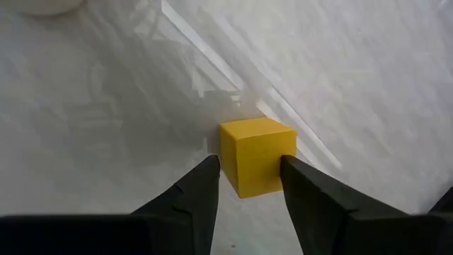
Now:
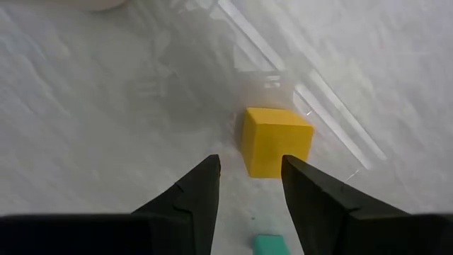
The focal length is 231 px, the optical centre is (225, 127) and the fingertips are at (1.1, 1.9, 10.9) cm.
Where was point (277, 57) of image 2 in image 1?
[235, 76]
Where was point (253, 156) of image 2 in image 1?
[238, 175]
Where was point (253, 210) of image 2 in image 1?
[233, 236]
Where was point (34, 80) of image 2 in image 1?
out of view
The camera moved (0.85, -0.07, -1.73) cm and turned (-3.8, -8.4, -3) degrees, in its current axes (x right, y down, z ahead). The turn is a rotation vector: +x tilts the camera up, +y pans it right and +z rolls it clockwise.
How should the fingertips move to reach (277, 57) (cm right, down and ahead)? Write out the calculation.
Same point in image 1: (235, 76)
Lens distortion: small
With the camera's turn undone = (235, 76) rotated by (3.8, 8.4, 3) degrees = (273, 60)
Shift in x = 273 − 277 = -4 px, too small to triangulate
Depth ≈ 13.7 cm
Right of the camera = (x − centre x) × depth ÷ focal length = (277 − 225) × 13.7 ÷ 231 = 3.1 cm
Down from the camera = (y − centre y) × depth ÷ focal length = (57 − 127) × 13.7 ÷ 231 = -4.2 cm
Offset = (right, down, depth) − fingertips = (3.1, -4.2, 13.7) − (1.1, 1.9, 10.9) = (2.0, -6.1, 2.8) cm
Between the fingers? no
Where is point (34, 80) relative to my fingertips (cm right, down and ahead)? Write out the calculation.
Same point in image 1: out of view, so can't triangulate
Depth ≈ 12.7 cm
Right of the camera ≈ -10.7 cm
Down from the camera ≈ -2.6 cm
Offset = (right, down, depth) − fingertips = (-10.7, -2.6, 12.7) − (1.1, 1.9, 10.9) = (-11.8, -4.5, 1.8) cm
Between the fingers? no
